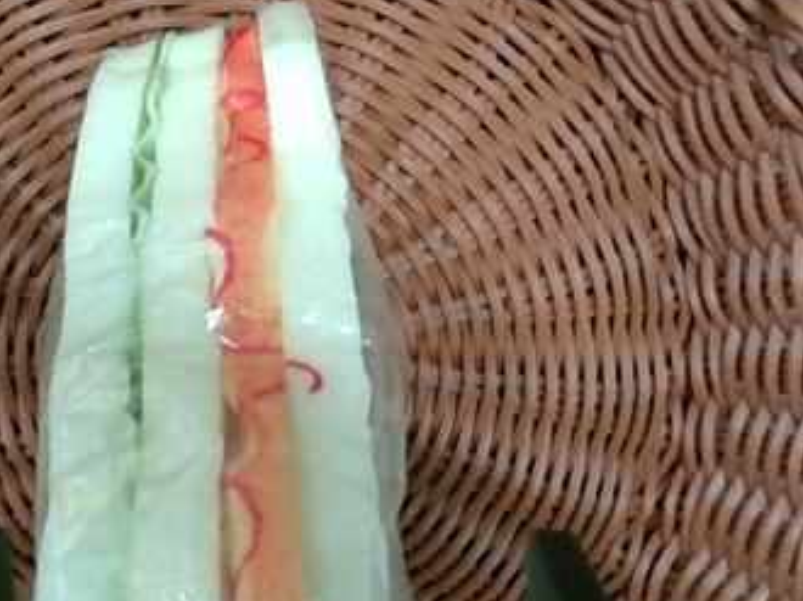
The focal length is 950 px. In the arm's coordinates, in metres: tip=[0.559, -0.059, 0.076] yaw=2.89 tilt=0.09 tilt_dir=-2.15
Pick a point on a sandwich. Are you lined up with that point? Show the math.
Sandwich: pixel (220, 456)
Going straight down, the gripper lands at: (277, 553)
Error right in the image ≈ -0.006 m
Error up in the image ≈ 0.025 m
Image right, in the arm's axes = (cos(yaw), sin(yaw)) = (cos(2.89), sin(2.89)) = (-0.969, 0.249)
Image up, in the arm's axes = (-sin(yaw), cos(yaw)) = (-0.249, -0.969)
Move = error right × image right + error up × image up = -0.006 × (-0.969, 0.249) + 0.025 × (-0.249, -0.969) = (0.000, -0.026) m
Goal = tip + move = (0.559, -0.059) + (0.000, -0.026) = (0.559, -0.085) m
Distance to move = √(0.000² + (-0.026)²) = 0.026 m
Lined up (within 0.02 m)? 0.026 ≥ 0.02, so no
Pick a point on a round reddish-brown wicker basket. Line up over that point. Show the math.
Round reddish-brown wicker basket: pixel (658, 188)
Going straight down, the gripper lands at: (277, 553)
Error right in the image ≈ 0.089 m
Error up in the image ≈ 0.061 m
Image right, in the arm's axes = (cos(yaw), sin(yaw)) = (cos(2.89), sin(2.89)) = (-0.969, 0.249)
Image up, in the arm's axes = (-sin(yaw), cos(yaw)) = (-0.249, -0.969)
Move = error right × image right + error up × image up = 0.089 × (-0.969, 0.249) + 0.061 × (-0.249, -0.969) = (-0.101, -0.037) m
Goal = tip + move = (0.559, -0.059) + (-0.101, -0.037) = (0.458, -0.096) m
Distance to move = √((-0.101)² + (-0.037)²) = 0.108 m
Lined up already (within 0.02 m)? 0.108 ≥ 0.02, so no
